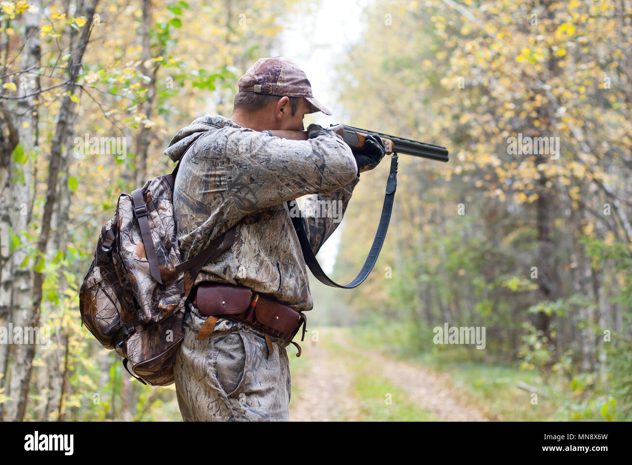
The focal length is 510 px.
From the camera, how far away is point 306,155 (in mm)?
2408

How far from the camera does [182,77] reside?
17.6 ft

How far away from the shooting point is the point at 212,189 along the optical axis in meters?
2.45

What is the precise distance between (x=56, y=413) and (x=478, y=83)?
978 centimetres

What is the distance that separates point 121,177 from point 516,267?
10519mm

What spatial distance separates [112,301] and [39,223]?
526cm

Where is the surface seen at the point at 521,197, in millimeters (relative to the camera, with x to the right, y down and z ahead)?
(3857, -651, 9484)

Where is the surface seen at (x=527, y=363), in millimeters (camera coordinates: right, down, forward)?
(3739, 2311, 8961)

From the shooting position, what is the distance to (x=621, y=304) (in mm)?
9609

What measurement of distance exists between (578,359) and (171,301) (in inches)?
425

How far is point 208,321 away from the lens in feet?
7.74

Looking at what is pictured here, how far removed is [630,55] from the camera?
712cm

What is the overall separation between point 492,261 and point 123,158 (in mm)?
11231

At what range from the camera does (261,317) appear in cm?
245

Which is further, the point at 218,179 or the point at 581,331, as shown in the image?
the point at 581,331

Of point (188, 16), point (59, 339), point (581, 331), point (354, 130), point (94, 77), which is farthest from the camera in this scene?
point (188, 16)

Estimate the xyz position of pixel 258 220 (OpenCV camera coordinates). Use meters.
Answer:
(-0.29, -0.06, 2.56)

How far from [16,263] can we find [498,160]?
24.8 ft

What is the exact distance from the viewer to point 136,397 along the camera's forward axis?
22.3 feet

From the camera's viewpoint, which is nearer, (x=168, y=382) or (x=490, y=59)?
(x=168, y=382)

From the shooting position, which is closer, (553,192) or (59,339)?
(59,339)

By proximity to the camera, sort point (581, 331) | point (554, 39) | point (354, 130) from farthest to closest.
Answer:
point (581, 331), point (554, 39), point (354, 130)

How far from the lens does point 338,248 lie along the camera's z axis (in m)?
36.7
